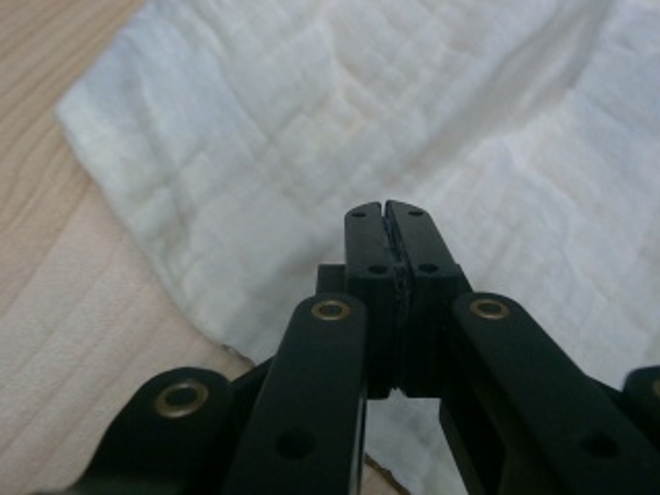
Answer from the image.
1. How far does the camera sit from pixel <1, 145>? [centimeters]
Estimated at 13.7 cm.
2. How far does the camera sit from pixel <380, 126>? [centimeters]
Estimated at 14.3 cm.
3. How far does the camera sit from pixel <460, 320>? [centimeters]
Estimated at 6.9 cm.
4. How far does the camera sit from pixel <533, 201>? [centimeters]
Estimated at 13.7 cm.
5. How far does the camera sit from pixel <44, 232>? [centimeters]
Estimated at 13.0 cm.
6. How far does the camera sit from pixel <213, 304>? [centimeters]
Estimated at 12.5 cm.
